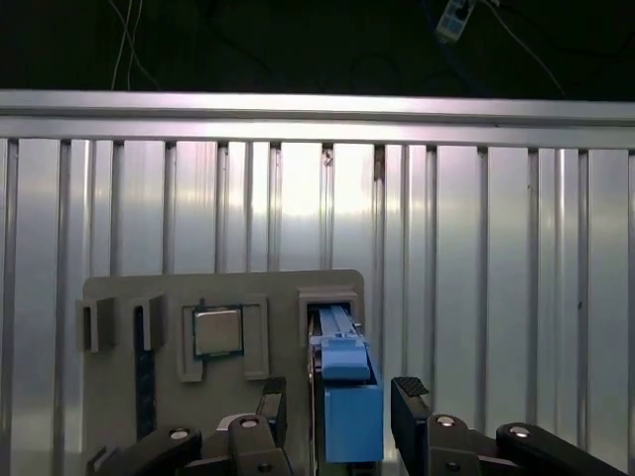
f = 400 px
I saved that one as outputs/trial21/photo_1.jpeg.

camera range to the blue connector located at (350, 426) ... 5 inches.
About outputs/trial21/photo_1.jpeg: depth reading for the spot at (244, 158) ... 12 inches.
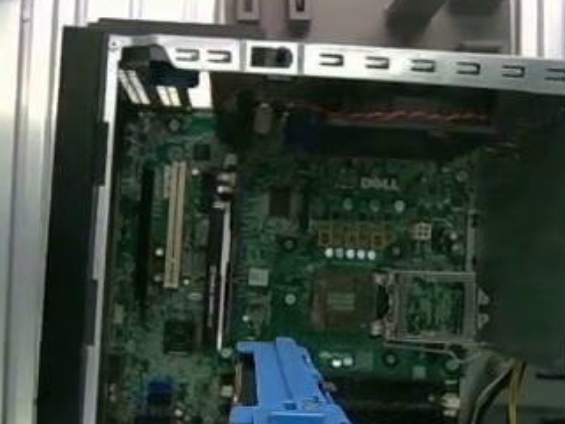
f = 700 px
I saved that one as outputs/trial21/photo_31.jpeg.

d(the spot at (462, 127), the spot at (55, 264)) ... 8 inches.
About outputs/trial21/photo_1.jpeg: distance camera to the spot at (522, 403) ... 12 inches.
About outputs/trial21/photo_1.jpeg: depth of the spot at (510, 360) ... 12 inches.
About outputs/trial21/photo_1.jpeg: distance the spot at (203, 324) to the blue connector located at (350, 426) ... 7 inches.
